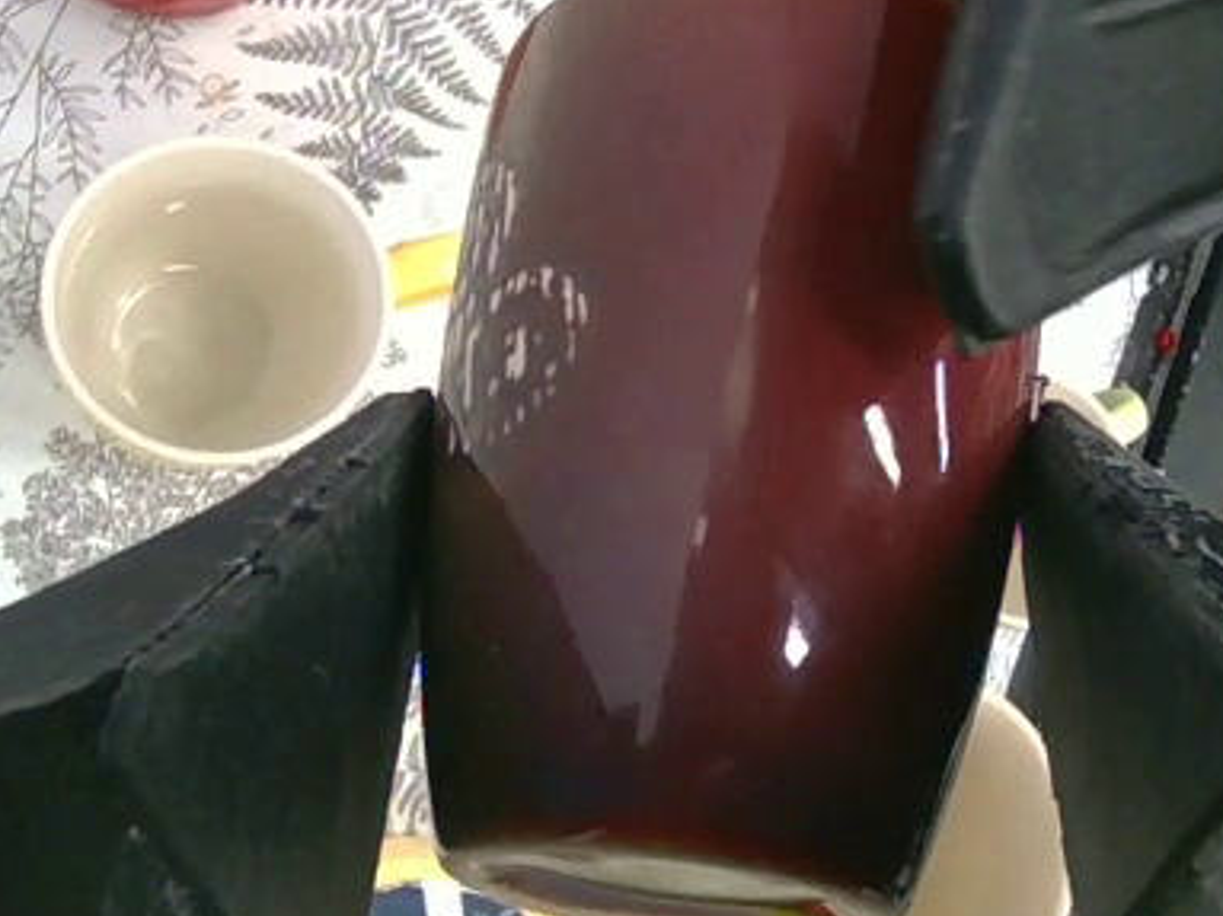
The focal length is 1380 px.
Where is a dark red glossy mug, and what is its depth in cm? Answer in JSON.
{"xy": [723, 307], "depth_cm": 12.0}
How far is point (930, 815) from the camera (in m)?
0.121
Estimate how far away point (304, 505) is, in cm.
11.0
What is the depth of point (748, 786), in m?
0.111
